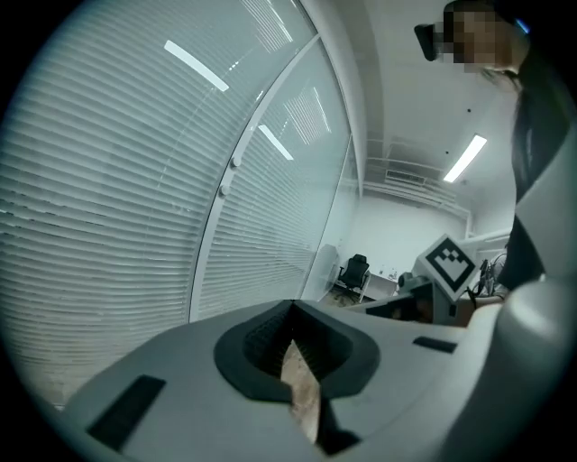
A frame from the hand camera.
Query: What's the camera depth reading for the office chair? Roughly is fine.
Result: 3.3 metres
